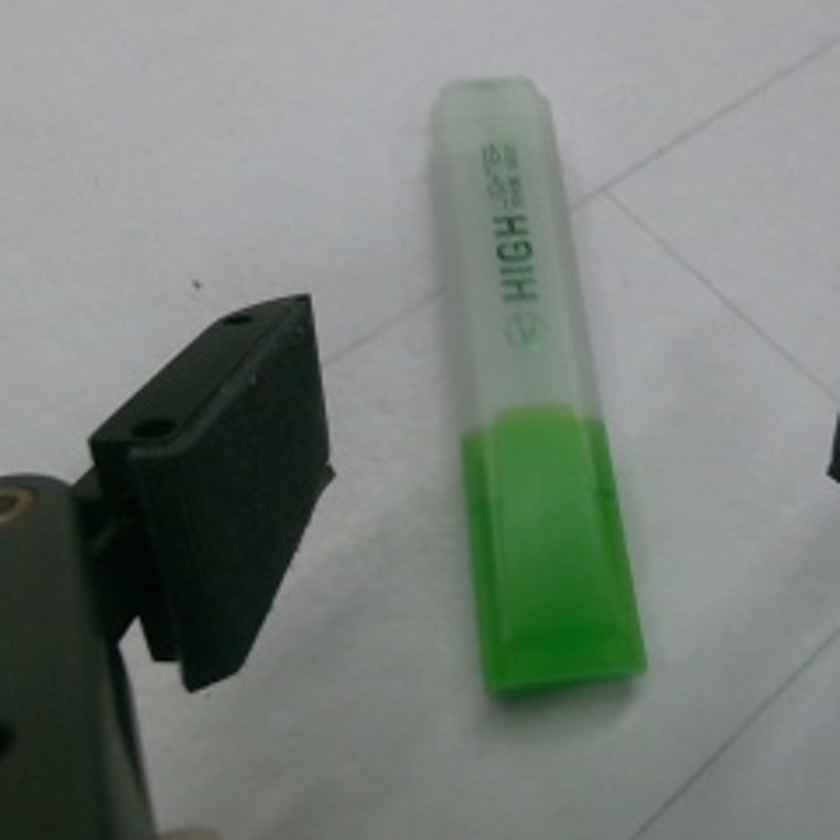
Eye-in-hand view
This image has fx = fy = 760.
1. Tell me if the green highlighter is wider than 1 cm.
Yes
